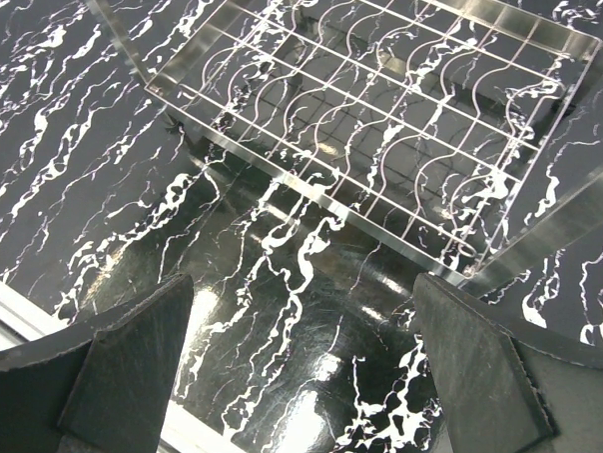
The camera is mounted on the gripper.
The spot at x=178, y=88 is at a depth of 0.495 m.
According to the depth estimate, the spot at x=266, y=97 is 0.480 m from the camera.
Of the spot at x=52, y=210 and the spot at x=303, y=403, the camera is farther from the spot at x=52, y=210.
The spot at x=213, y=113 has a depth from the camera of 0.477 m.
